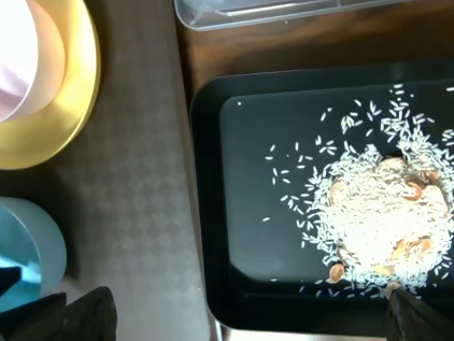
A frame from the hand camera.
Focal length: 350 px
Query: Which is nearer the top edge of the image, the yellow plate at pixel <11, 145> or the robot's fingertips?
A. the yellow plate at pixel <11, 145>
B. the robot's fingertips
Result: A
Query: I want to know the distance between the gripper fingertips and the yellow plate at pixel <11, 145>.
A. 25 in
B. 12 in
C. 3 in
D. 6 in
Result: B
